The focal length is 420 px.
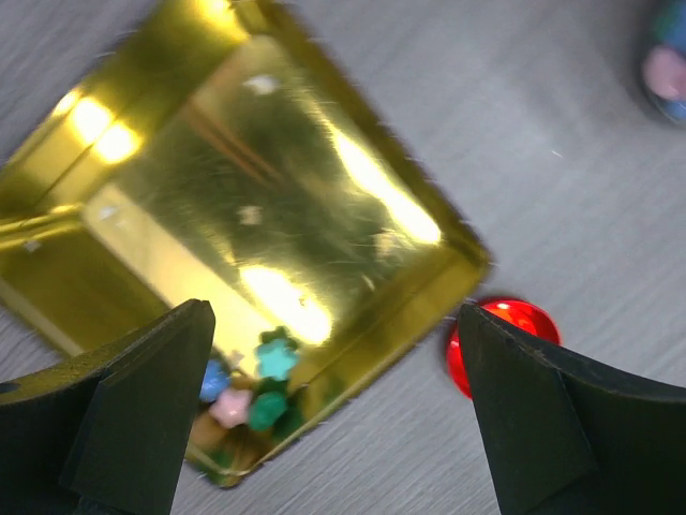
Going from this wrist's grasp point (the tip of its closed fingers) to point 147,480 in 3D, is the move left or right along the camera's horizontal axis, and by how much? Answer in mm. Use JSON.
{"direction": "left", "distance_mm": 43}

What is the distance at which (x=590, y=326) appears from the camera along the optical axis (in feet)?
0.810

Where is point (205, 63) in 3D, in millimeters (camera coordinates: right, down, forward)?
(-67, -94, 201)

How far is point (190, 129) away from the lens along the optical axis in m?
0.211

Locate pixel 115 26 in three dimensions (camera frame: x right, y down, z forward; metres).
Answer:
(-0.110, -0.112, 0.200)

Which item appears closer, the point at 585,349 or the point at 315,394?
the point at 315,394

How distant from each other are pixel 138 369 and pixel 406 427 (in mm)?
200

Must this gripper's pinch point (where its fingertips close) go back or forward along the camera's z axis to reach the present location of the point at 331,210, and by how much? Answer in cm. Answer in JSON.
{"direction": "forward", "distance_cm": 7.3}

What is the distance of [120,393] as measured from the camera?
8.7 centimetres

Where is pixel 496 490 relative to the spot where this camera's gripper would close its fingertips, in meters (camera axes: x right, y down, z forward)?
(0.045, 0.045, -0.035)

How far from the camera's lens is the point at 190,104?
20.8 centimetres

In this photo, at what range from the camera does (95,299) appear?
0.204 meters

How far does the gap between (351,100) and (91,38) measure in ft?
0.425

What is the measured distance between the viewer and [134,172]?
0.215 m

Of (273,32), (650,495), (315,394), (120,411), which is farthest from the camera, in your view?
(315,394)

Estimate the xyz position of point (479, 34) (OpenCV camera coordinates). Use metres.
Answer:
(0.068, -0.112, 0.208)

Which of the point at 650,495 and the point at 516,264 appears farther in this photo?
the point at 516,264

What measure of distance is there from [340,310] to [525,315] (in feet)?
0.348

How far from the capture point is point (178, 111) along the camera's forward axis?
208 mm

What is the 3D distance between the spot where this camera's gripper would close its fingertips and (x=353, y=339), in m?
0.095

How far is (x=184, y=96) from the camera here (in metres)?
0.205

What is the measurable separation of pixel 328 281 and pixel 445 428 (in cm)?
12.0

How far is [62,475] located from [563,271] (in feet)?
0.796

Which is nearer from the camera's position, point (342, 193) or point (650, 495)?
point (650, 495)

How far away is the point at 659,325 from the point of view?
0.816 ft

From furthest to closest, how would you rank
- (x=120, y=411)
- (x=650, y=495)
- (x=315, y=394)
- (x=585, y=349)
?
(x=585, y=349)
(x=315, y=394)
(x=120, y=411)
(x=650, y=495)

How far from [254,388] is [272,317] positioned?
4.3 cm
